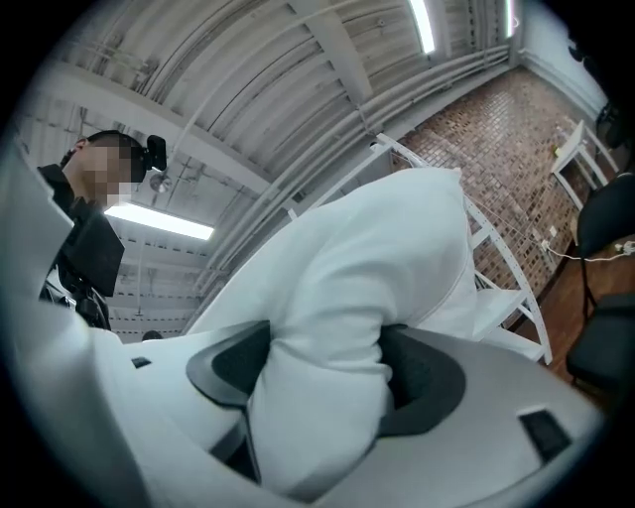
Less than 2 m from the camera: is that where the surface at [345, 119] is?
Yes.

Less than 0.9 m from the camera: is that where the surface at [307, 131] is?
No.

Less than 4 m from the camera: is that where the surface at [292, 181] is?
Yes.

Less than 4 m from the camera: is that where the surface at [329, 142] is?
Yes.

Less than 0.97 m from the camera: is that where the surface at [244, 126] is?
No.

